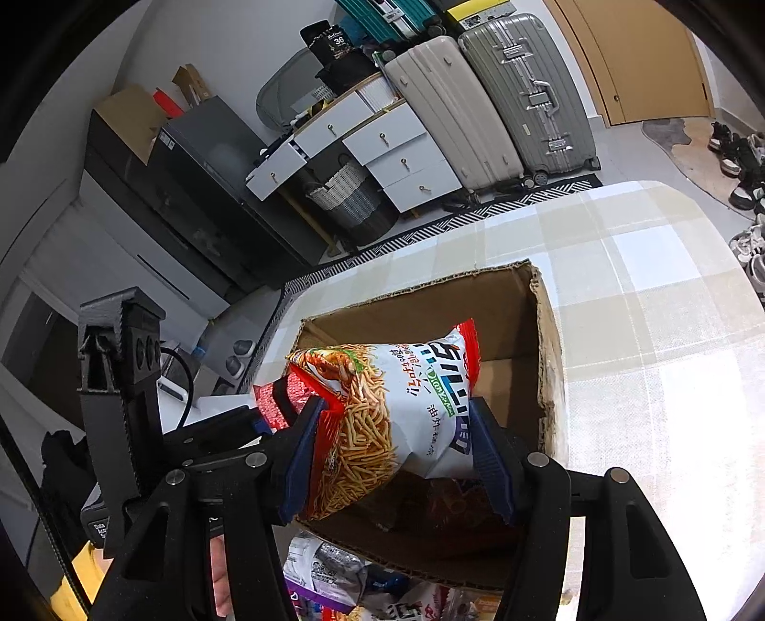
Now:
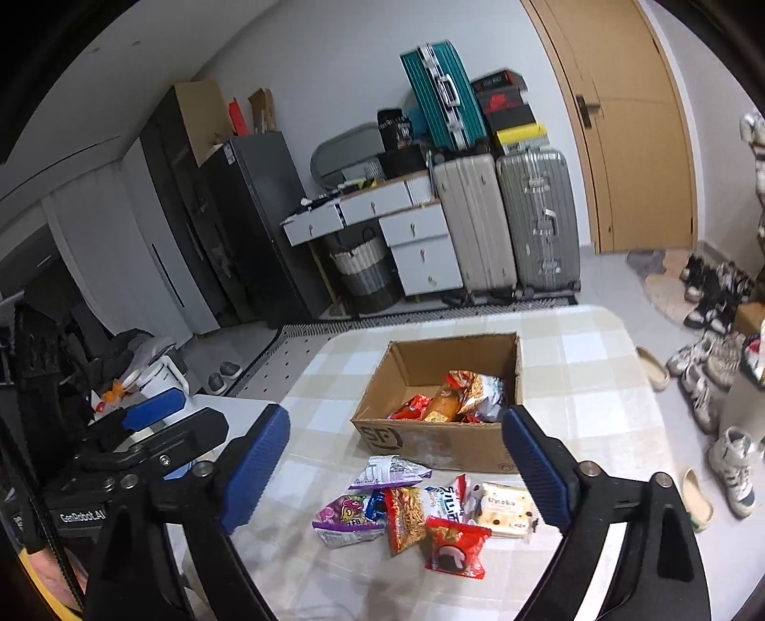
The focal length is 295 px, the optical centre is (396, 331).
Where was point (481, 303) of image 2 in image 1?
[487, 201]
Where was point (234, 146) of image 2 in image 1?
[169, 131]
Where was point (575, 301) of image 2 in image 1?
[599, 183]
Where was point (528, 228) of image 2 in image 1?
[519, 104]
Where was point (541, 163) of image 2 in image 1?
[513, 28]
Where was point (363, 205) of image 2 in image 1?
[320, 132]
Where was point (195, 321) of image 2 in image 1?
[205, 308]
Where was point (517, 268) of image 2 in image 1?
[519, 153]
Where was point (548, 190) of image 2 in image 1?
[530, 57]
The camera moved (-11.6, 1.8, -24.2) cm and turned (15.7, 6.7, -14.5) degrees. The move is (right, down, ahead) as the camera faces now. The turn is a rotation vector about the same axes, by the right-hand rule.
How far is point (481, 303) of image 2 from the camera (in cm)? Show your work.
Same point in image 1: (487, 201)
Lens distortion: too large to triangulate
Depth by eye ≈ 182.7 cm
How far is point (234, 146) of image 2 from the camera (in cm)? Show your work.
Same point in image 1: (169, 131)
Lens distortion: too large to triangulate
Depth by eye ≈ 156.7 cm
